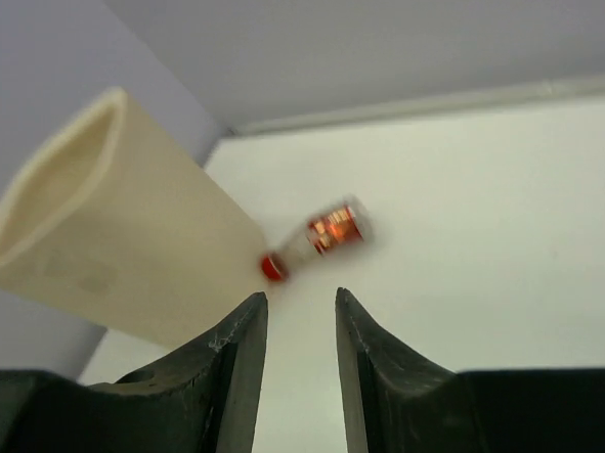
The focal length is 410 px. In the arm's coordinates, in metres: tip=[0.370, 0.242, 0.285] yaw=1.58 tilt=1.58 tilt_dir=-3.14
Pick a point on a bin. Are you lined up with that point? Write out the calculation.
Bin: at (118, 235)
Spot straight below the gripper: (481, 452)
Offset right in the picture ≈ -0.223 m
Offset up in the picture ≈ 0.165 m
Picture right, in the arm's axes = (cos(yaw), sin(yaw)) = (cos(1.58), sin(1.58)) = (-0.009, 1.000)
Picture up, in the arm's axes = (-sin(yaw), cos(yaw)) = (-1.000, -0.009)
Move = offset right × picture right + offset up × picture up = -0.223 × (-0.009, 1.000) + 0.165 × (-1.000, -0.009) = (-0.163, -0.224) m
Goal = tip + move = (0.370, 0.242) + (-0.163, -0.224) = (0.207, 0.018) m
Distance to move = √((-0.163)² + (-0.224)²) = 0.277 m
Lined up (within 0.02 m)? 0.277 ≥ 0.02, so no
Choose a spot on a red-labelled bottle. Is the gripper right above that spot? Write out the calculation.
Red-labelled bottle: at (318, 237)
Spot straight below the gripper: (481, 452)
Offset right in the picture ≈ -0.107 m
Offset up in the picture ≈ 0.229 m
Picture right, in the arm's axes = (cos(yaw), sin(yaw)) = (cos(1.58), sin(1.58)) = (-0.009, 1.000)
Picture up, in the arm's axes = (-sin(yaw), cos(yaw)) = (-1.000, -0.009)
Move = offset right × picture right + offset up × picture up = -0.107 × (-0.009, 1.000) + 0.229 × (-1.000, -0.009) = (-0.228, -0.109) m
Goal = tip + move = (0.370, 0.242) + (-0.228, -0.109) = (0.142, 0.133) m
Distance to move = √((-0.228)² + (-0.109)²) = 0.253 m
Lined up (within 0.02 m)? 0.253 ≥ 0.02, so no
